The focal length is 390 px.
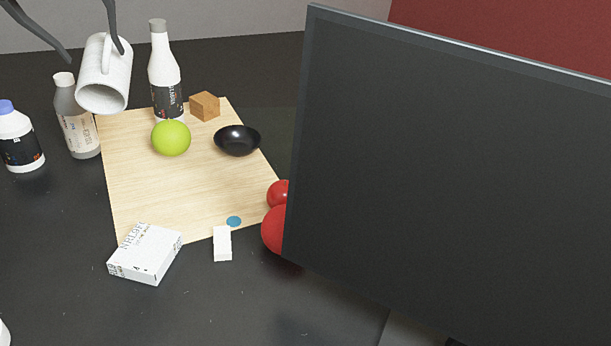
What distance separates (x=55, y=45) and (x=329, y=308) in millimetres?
517

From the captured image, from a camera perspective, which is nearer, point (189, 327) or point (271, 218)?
point (189, 327)

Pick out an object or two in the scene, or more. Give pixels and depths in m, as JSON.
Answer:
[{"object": "box", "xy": [145, 254], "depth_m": 0.571}, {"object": "bottle", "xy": [75, 119], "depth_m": 0.701}, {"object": "bowl", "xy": [238, 140], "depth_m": 0.847}, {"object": "mug", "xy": [104, 75], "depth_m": 0.533}]

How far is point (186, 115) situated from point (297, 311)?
54.7cm

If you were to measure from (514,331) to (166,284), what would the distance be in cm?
45.0

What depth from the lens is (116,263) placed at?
1.816ft

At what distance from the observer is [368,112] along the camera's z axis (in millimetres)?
357

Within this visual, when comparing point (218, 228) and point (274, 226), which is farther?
point (218, 228)

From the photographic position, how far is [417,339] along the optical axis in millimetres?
534

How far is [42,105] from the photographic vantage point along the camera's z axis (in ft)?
7.898

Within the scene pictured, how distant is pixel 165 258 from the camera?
0.570m

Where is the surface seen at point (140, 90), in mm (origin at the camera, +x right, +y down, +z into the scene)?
(-1120, -559, 2667)

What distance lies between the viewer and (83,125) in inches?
28.21

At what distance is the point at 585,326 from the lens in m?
0.378

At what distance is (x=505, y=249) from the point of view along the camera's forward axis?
1.218 ft

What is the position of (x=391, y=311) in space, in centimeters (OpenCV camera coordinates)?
(12.3, 19.7, 56.3)

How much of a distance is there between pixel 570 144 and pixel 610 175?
0.038 metres

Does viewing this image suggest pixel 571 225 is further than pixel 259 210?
No
